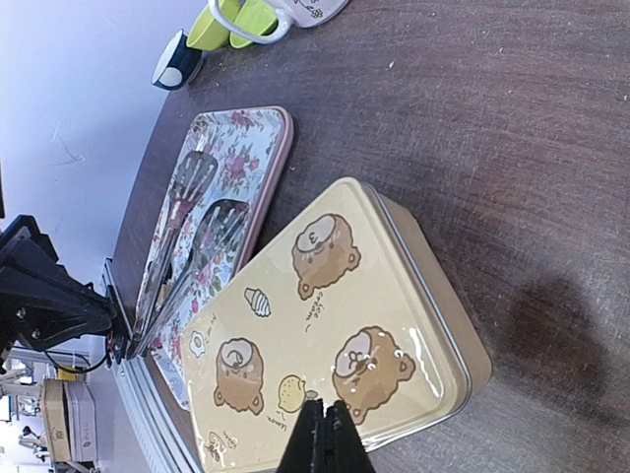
**Question:** Need the farther of the spot at [115, 411] and the spot at [565, 343] from the camera. Reply in plain English.
**Answer:** The farther one is the spot at [115, 411].

**Question:** Tell me: the spot at [584, 418] or the spot at [445, 252], which is nearer the camera? Reply in plain English.
**Answer:** The spot at [584, 418], I think.

**Question:** I'd like the distance from the camera to the spot at [535, 186]. Reply in plain English.
**Answer:** Roughly 13.9 cm.

**Question:** How far away from the viewer does the spot at [514, 91] sit? Reply in plain English.
**Answer:** I'd estimate 15.3 cm.

**Question:** Say the depth of the spot at [317, 261]. Reply in plain English.
**Answer:** 15.6 cm.

**Question:** What's the 3D distance the spot at [514, 91] to the spot at [535, 186]? Reply in plain English.
**Answer:** Around 5.8 cm, point to point.

